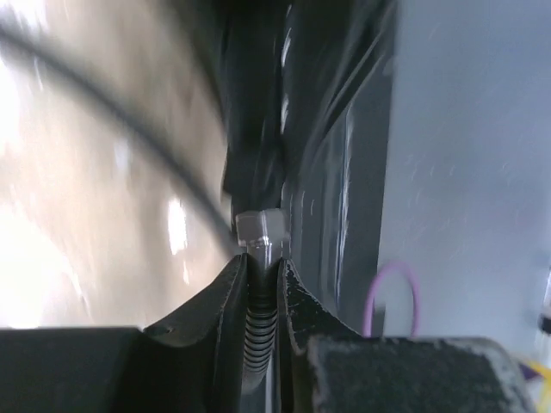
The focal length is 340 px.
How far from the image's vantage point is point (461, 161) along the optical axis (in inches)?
14.39

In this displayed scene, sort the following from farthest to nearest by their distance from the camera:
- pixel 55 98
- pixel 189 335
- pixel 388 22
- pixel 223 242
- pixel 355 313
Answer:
pixel 355 313 > pixel 388 22 > pixel 223 242 > pixel 55 98 > pixel 189 335

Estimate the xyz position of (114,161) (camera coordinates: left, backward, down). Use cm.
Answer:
(10.3, -20.7, -3.0)

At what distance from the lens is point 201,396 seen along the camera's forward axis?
0.059 meters

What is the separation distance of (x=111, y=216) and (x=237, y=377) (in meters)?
0.150

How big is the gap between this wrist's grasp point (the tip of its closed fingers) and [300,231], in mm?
135

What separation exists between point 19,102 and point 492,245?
498 mm

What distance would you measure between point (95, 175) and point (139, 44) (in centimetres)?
8.4

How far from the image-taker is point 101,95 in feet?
0.646

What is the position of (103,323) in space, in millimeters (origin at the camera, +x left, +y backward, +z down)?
(118, -221, 76)

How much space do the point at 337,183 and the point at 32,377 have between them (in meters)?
0.271

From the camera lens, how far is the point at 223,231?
0.251 metres

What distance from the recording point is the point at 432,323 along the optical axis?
1.306 ft

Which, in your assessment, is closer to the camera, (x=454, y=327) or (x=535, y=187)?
(x=454, y=327)

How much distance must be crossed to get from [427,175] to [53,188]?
1.049 feet

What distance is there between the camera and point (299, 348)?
39 mm

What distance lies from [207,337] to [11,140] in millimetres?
185

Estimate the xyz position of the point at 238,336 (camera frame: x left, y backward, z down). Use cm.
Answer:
(1.4, -10.6, 4.0)

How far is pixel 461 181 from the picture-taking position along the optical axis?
37.2 cm

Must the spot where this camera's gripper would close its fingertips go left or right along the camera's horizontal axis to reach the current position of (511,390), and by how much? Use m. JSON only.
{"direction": "right", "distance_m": 0.029}

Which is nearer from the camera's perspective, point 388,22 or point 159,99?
point 159,99

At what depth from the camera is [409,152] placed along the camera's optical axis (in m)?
0.323

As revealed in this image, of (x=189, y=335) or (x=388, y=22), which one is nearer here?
(x=189, y=335)

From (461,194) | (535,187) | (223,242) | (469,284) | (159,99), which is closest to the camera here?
(159,99)

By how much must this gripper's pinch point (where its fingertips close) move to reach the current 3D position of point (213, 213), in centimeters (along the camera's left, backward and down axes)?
(4.1, -9.7, -2.1)

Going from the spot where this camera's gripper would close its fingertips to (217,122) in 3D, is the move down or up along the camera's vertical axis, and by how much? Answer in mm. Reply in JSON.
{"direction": "up", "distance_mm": 85}

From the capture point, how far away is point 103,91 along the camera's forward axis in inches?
7.75
